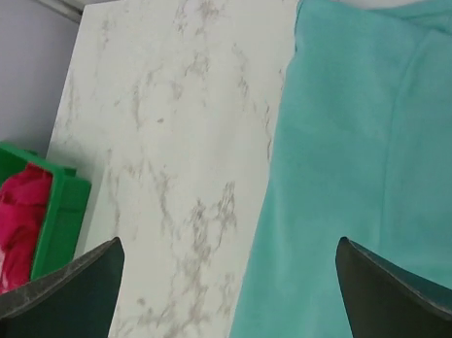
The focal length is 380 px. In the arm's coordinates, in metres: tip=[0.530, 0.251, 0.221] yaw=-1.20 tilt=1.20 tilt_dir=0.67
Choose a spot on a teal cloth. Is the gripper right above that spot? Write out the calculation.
Teal cloth: at (408, 154)
Spot straight below the gripper: (377, 267)
Error right in the image: about 0.033 m
Error up in the image: about 0.085 m
Image right, in the arm's axes = (cos(yaw), sin(yaw)) = (cos(-1.20), sin(-1.20)) = (0.362, -0.932)
Image up, in the arm's axes = (-sin(yaw), cos(yaw)) = (0.932, 0.362)
Move = error right * image right + error up * image up = 0.033 * (0.362, -0.932) + 0.085 * (0.932, 0.362) = (0.091, 0.000) m
New position = tip + move = (0.530, 0.251) + (0.091, 0.000) = (0.621, 0.251) m
Length of the move = sqrt(0.091^2 + 0.000^2) = 0.091 m
Lined up (within 0.02 m)? 0.091 >= 0.02, so no
